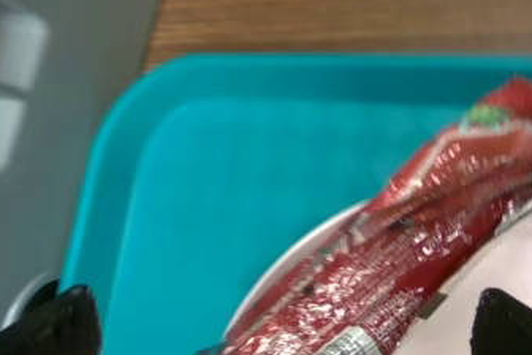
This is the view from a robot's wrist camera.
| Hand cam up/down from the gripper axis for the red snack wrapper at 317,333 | Down. |
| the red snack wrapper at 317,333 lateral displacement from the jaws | 0.9 cm right. |
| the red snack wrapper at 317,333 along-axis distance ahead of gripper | 2.9 cm. |
